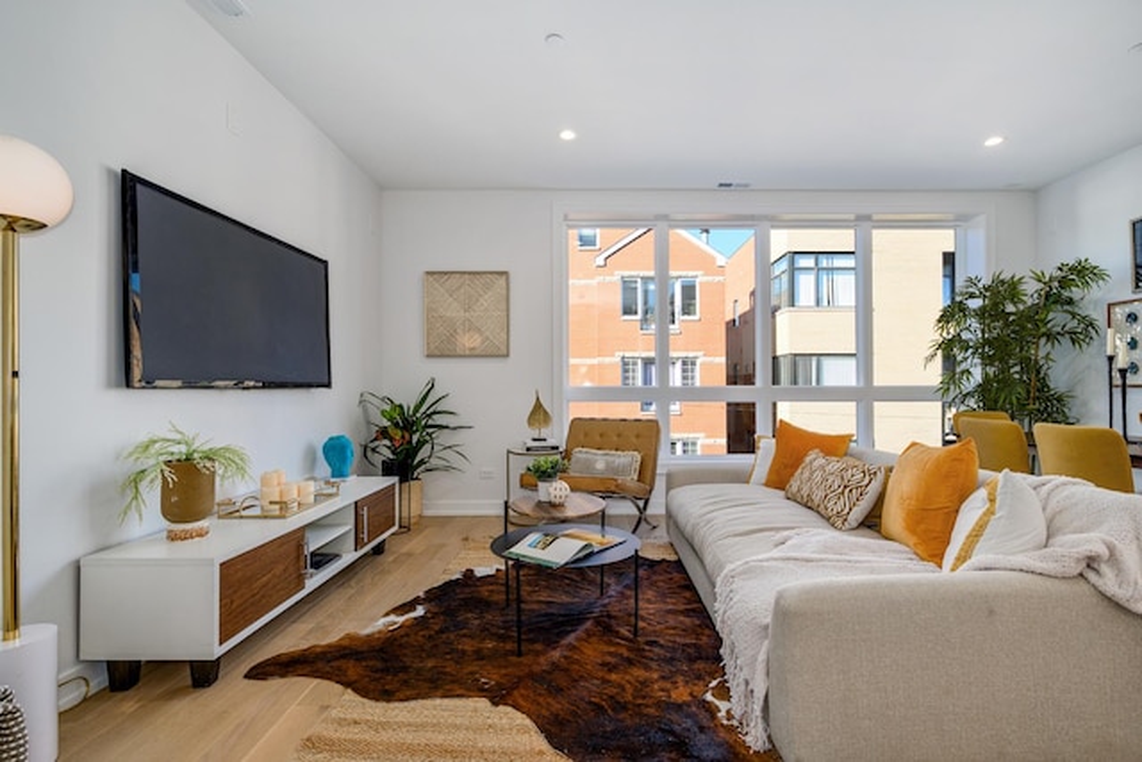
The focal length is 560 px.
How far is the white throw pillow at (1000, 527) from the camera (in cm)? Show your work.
Opposite edges: (942, 561), (1047, 534)
Actual size ≈ 31.2 cm
Size in the image = √((1047 − 942)² + (561 − 534)²) = 108 px
Distance = focal length × actual size / size in the image = 560 × 31.2 / 108 = 161.8 cm
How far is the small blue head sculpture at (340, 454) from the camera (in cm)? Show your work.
Opposite edges: (338, 434), (338, 479)
Actual size ≈ 27.9 cm
Size in the image = 479 − 434 = 45 px
Distance = focal length × actual size / size in the image = 560 × 27.9 / 45 = 347.2 cm
